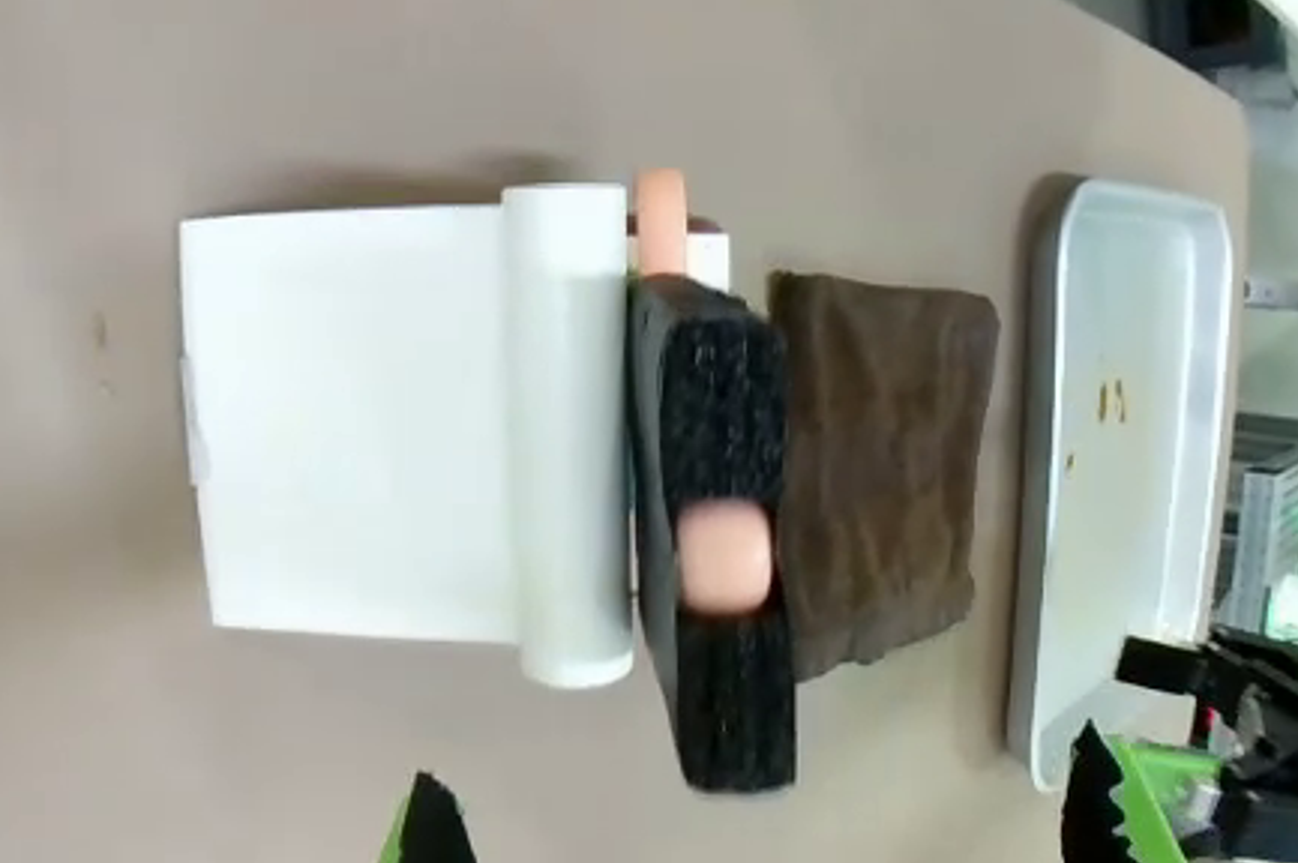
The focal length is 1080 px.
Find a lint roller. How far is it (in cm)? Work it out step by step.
Position in the image: (571, 427)
Endpoints: (562, 187), (572, 687)
Apparent span = sqrt((572 - 562)^2 + (687 - 187)^2) = 500 px
Actual span: about 10.8 cm
Distance = focal length * actual span / apparent span = 1080 * 10.8 / 500 = 23.3 cm
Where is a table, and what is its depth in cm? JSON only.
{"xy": [184, 4], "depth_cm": 22.3}
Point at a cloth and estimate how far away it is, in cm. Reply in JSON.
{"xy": [885, 471], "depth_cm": 46.2}
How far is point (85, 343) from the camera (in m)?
0.22
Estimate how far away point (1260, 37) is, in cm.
310.6
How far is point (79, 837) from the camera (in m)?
0.24
